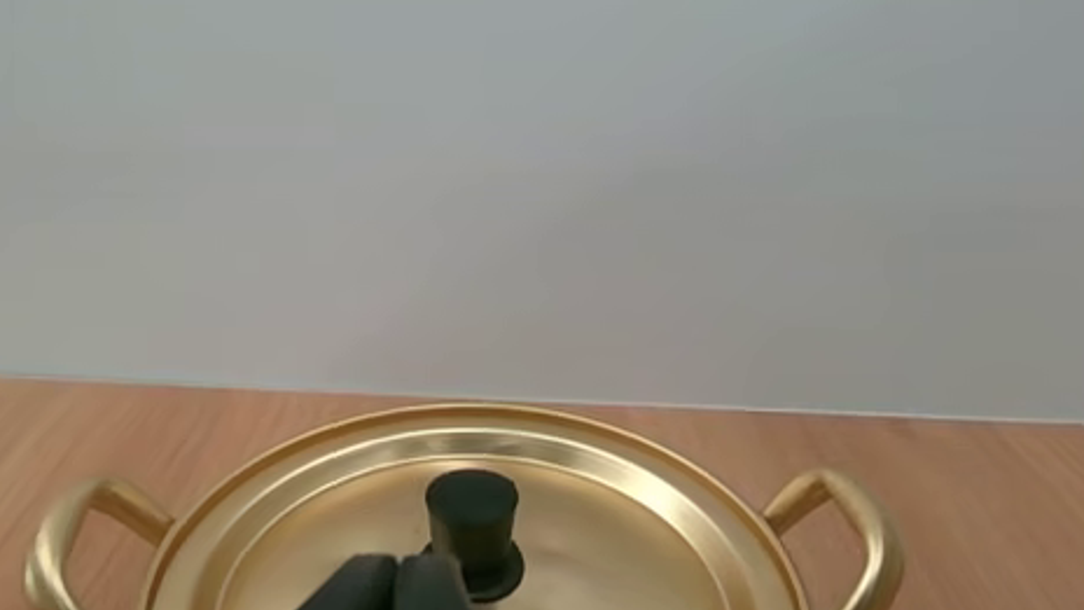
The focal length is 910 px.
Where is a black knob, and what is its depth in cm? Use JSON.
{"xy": [473, 522], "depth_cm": 21.3}
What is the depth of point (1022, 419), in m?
0.447
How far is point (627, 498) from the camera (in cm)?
26.3
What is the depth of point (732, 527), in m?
0.250
